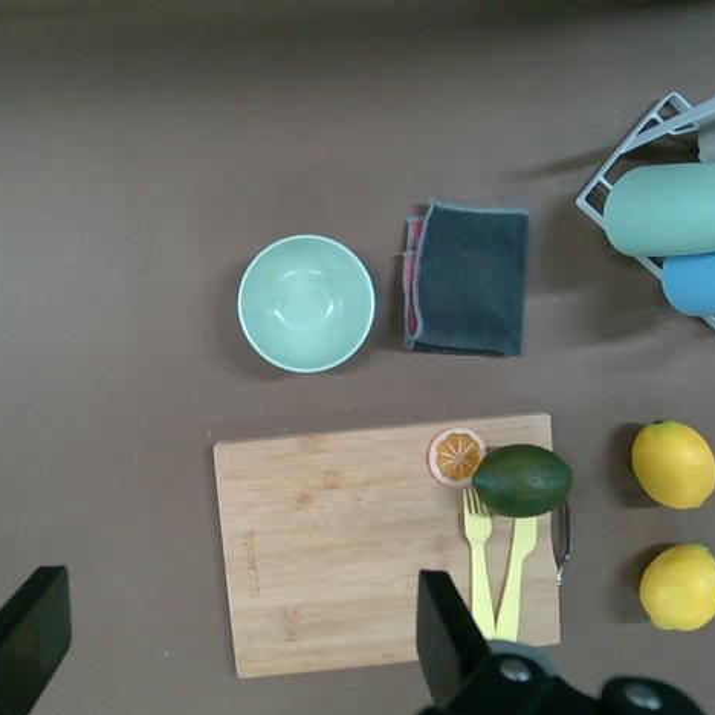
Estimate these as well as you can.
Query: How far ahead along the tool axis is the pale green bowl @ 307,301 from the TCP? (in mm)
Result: Approx. 406 mm.
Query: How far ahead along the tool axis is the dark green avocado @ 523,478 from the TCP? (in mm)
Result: Approx. 348 mm.
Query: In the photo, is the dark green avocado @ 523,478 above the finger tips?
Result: Yes.
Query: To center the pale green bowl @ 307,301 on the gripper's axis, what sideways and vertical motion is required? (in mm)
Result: To line the gripper up with the pale green bowl @ 307,301 in its own frame, it should move 33 mm to the right and 77 mm up.
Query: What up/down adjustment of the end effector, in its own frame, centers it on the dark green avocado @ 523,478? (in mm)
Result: The up/down offset of the dark green avocado @ 523,478 from the tool axis, in gripper coordinates, is 78 mm down.
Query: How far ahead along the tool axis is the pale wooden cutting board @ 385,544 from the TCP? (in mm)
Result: Approx. 400 mm.
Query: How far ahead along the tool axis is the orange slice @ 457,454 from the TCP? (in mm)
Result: Approx. 401 mm.
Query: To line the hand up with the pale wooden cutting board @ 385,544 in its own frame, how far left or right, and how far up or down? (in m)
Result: Go 0.110 m to the right and 0.160 m down.
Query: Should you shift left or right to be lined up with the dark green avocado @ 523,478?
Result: Pretty sure it's right.
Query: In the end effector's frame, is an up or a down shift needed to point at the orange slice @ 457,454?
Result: To aim directly at the orange slice @ 457,454, the end effector must shift, in its own frame, down.
